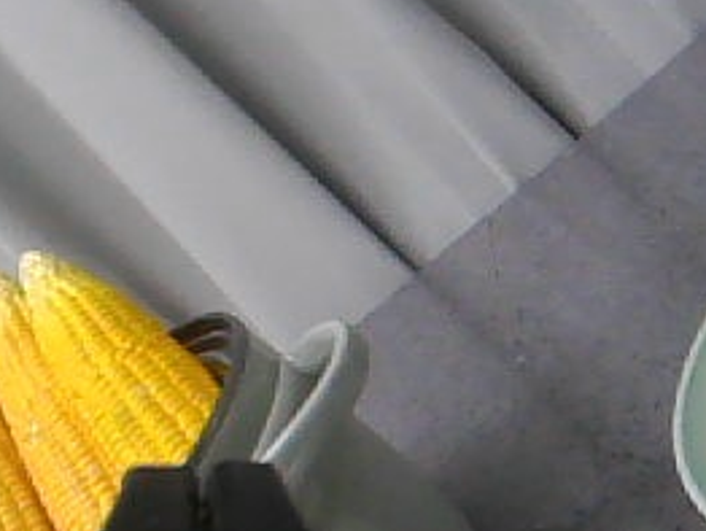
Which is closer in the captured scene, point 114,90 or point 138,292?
point 114,90

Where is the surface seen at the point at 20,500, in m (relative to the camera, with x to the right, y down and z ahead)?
(-0.124, 0.088, 0.490)

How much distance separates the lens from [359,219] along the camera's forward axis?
81.3cm

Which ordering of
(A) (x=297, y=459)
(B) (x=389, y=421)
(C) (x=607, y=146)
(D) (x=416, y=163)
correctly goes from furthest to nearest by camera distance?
1. (D) (x=416, y=163)
2. (C) (x=607, y=146)
3. (B) (x=389, y=421)
4. (A) (x=297, y=459)

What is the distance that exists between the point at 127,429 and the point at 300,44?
384mm

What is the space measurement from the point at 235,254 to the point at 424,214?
4.61 inches

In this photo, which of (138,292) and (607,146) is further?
(138,292)

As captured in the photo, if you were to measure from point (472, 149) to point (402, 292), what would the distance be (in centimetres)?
9.5

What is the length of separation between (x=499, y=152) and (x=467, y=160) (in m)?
0.020

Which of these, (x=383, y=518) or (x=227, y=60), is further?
(x=227, y=60)

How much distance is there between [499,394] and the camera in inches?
23.50

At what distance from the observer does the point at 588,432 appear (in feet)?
1.692

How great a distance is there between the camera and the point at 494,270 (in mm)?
717

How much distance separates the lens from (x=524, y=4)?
757 mm

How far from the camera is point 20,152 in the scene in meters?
0.803

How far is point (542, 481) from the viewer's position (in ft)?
1.684

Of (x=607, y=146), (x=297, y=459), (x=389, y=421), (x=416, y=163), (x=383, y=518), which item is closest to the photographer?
(x=297, y=459)

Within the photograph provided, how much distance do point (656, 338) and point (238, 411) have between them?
212mm

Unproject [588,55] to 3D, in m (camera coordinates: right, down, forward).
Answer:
(0.132, -0.119, 0.768)

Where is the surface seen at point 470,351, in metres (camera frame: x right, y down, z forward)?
(0.056, 0.042, 0.658)

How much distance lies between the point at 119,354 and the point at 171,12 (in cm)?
35.8

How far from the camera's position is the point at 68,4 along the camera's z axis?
0.744 meters

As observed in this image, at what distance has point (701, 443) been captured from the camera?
0.409m
